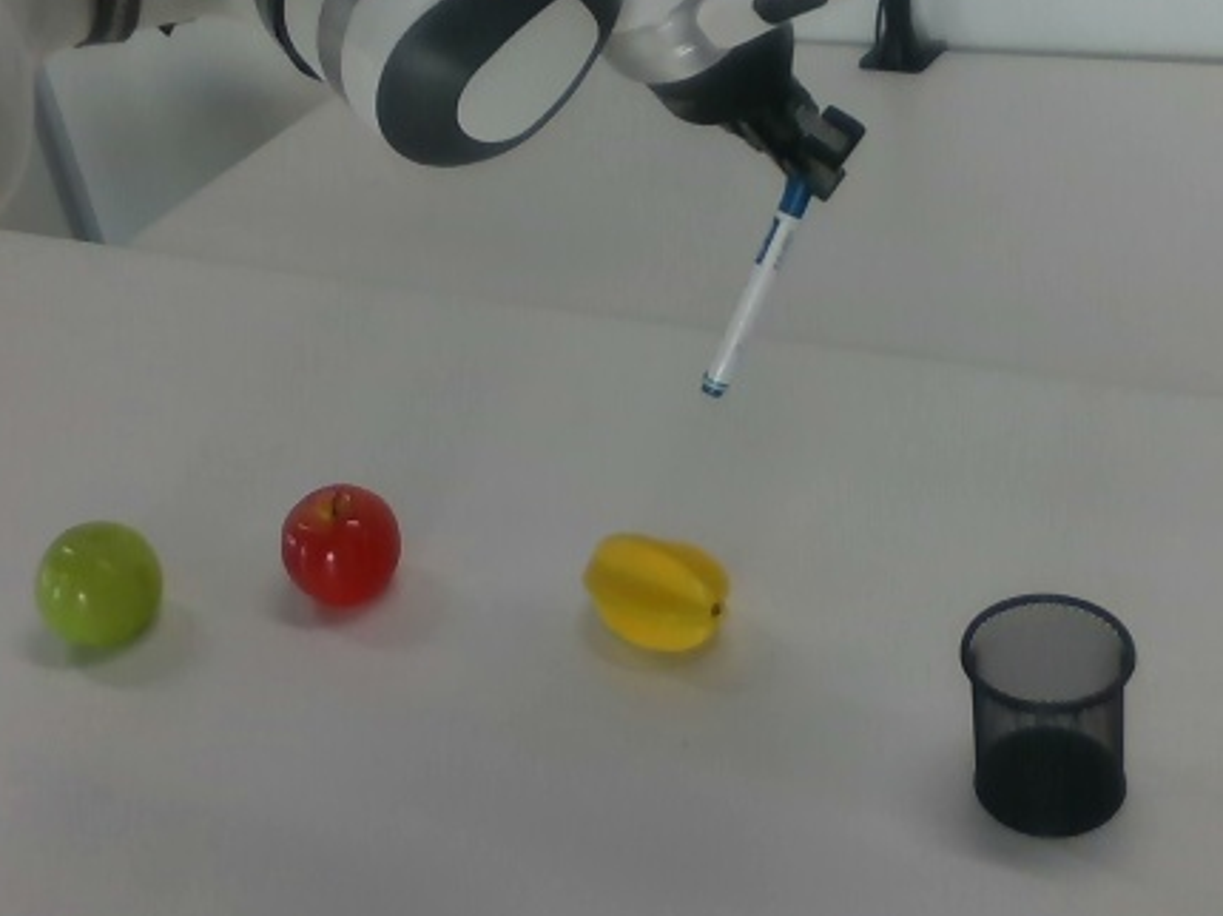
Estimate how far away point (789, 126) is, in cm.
84.3
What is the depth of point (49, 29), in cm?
67.0
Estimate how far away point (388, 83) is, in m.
0.677
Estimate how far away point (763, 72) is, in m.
0.812
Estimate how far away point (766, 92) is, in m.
0.822
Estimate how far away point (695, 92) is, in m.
0.806
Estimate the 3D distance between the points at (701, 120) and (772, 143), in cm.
5.7
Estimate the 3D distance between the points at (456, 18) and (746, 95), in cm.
19.1
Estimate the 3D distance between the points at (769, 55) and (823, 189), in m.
0.143
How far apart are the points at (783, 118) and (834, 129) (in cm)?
2.6
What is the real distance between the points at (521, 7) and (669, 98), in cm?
16.2
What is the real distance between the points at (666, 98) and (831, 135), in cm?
8.4
